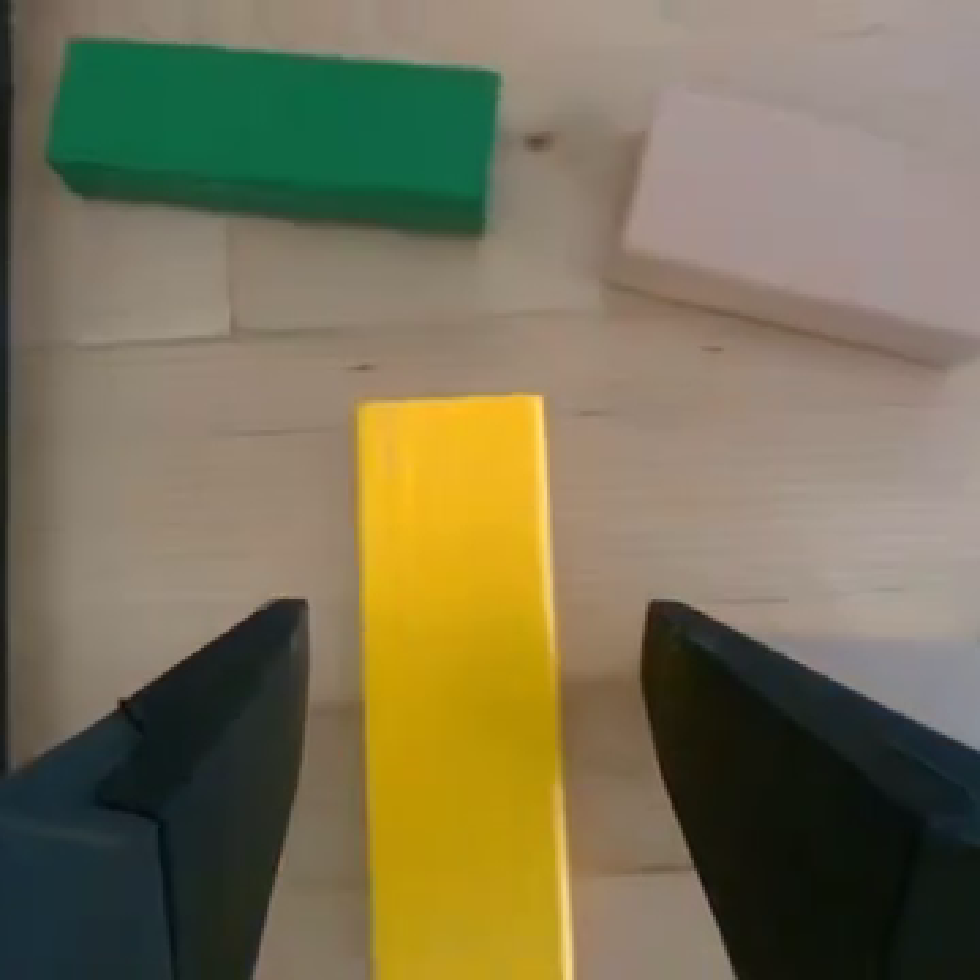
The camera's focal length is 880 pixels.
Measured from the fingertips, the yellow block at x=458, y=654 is 30 mm away.
